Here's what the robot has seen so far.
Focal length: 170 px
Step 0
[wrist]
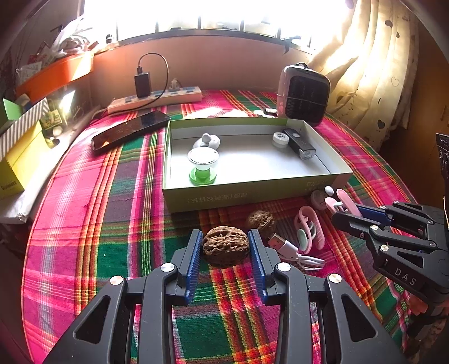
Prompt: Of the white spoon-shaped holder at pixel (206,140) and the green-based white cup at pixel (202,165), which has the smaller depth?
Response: green-based white cup

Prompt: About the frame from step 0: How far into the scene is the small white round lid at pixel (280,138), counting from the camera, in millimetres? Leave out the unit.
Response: 256

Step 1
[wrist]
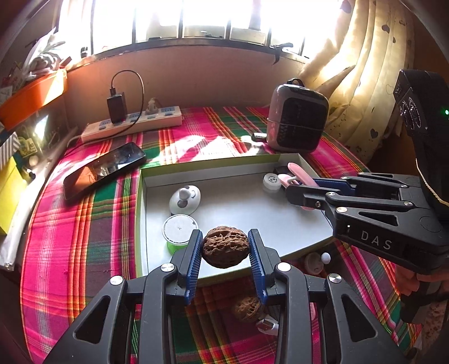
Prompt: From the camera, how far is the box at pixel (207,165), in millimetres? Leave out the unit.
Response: 230

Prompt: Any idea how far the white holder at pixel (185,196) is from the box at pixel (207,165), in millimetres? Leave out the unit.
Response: 59

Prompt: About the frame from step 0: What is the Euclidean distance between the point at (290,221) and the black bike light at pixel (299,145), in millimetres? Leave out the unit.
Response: 131

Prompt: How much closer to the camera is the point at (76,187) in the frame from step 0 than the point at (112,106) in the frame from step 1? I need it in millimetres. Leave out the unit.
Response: 108

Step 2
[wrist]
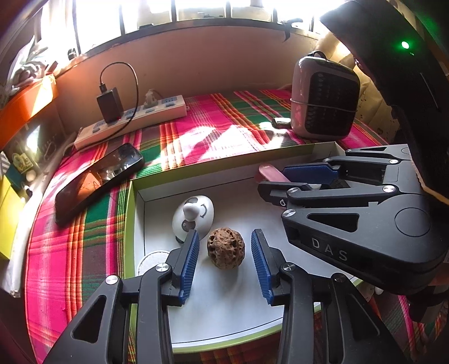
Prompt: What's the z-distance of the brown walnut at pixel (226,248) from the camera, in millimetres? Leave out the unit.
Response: 114

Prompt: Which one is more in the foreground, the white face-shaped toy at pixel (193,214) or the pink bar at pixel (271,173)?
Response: white face-shaped toy

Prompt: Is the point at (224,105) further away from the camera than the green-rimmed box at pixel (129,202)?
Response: Yes

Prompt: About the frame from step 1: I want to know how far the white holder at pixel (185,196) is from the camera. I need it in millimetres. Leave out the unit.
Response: 192

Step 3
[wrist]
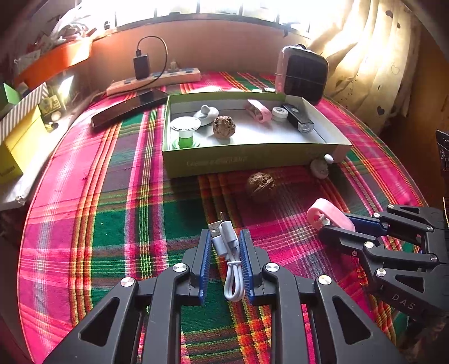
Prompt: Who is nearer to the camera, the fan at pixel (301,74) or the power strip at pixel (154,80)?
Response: fan

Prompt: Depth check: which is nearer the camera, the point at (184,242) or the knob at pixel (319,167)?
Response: point at (184,242)

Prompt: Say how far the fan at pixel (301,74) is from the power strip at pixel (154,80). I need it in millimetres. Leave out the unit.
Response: 346

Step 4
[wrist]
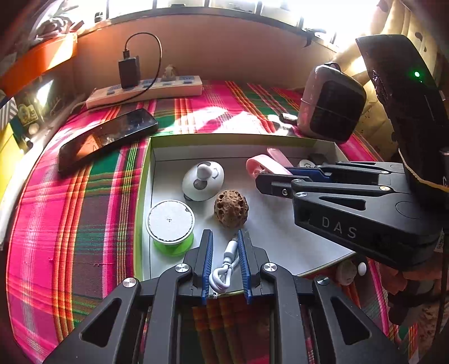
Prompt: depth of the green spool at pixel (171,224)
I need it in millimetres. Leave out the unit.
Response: 109

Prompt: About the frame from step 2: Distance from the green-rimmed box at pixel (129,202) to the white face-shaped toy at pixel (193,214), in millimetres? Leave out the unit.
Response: 58

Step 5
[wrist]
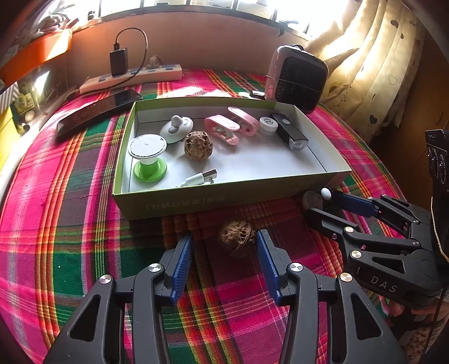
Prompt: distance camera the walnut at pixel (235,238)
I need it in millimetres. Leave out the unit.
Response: 111

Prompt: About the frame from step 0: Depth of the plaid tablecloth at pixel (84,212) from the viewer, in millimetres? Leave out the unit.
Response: 161

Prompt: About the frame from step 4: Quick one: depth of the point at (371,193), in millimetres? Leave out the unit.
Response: 69

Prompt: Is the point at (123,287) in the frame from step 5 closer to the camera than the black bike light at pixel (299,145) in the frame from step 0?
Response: Yes

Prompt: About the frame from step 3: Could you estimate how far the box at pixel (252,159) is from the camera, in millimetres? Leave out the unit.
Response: 174

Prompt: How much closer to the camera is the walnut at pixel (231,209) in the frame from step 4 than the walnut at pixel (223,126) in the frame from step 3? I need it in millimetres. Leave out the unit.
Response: 67

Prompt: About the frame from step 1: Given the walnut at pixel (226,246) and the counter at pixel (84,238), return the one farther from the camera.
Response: counter

